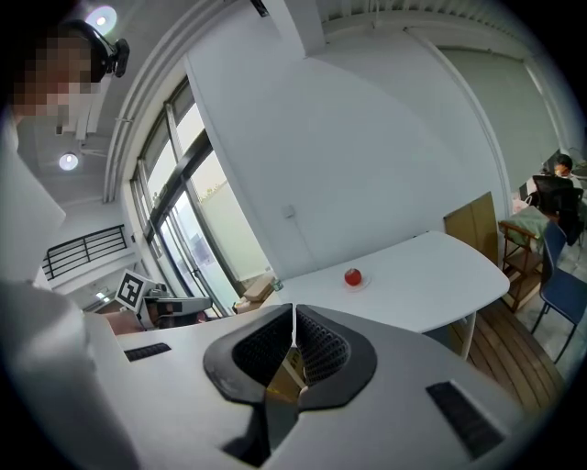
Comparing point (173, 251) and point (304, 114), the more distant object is point (173, 251).
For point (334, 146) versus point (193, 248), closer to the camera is point (334, 146).
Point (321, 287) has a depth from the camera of seventy-two centimetres.
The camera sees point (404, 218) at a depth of seventy-eight centimetres.
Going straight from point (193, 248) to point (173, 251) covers sixty-three centimetres.
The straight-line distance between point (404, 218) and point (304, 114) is ninety-eight centimetres.
